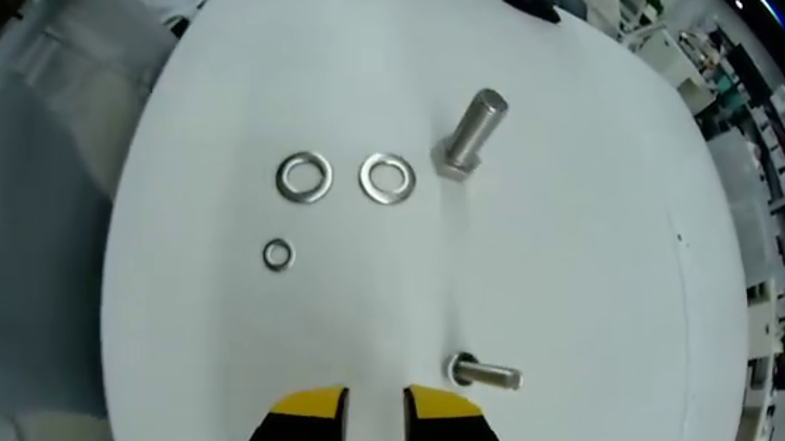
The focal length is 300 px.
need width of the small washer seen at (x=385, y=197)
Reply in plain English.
Looks like 3.5 cm.
